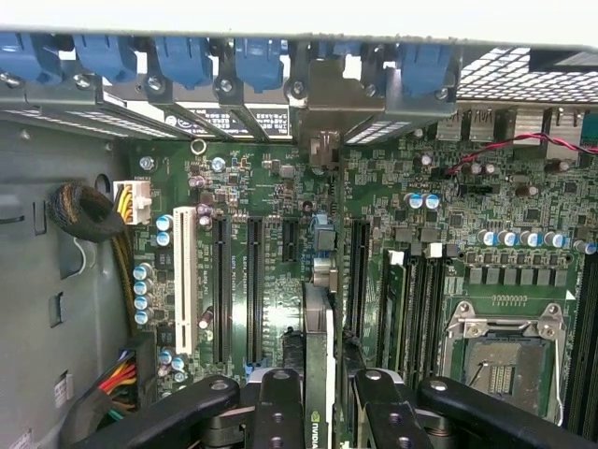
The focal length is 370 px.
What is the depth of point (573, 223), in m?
0.219
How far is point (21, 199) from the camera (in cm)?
14.1
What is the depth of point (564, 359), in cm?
23.1
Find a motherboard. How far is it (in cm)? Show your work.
Pixel: (449, 273)
Edges: (134, 254), (580, 283)
Span in the image = √((580 − 134)² + (283 − 254)²) = 447 px
Physical span ≈ 27.3 cm
Distance from the camera = focal length × physical span ÷ span in the image = 370 × 27.3 ÷ 447 = 22.6 cm
